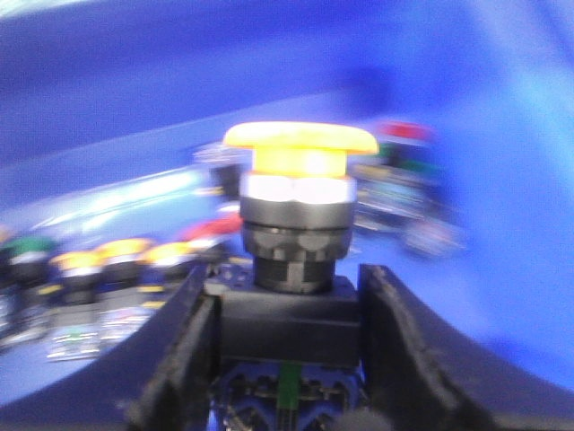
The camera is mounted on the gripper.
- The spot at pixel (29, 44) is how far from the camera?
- 0.292 metres
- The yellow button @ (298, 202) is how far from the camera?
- 0.103 metres
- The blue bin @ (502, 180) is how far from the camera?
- 0.268 metres
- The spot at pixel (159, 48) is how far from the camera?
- 0.331 metres
